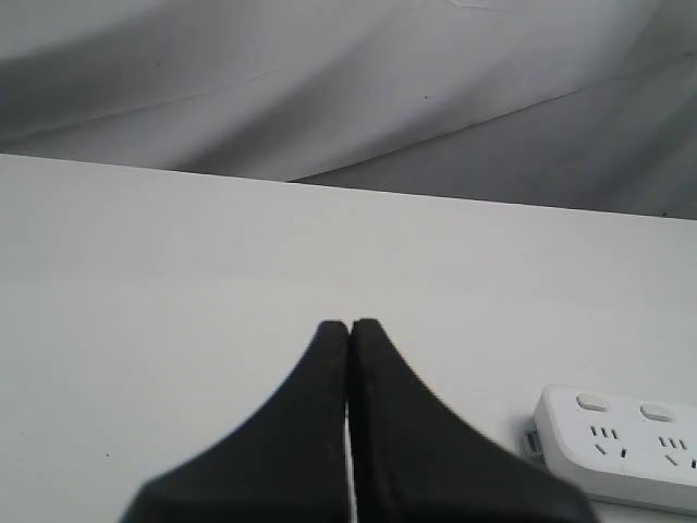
| the power strip left or right of hand | right |
| the power strip camera distance | 32 centimeters |
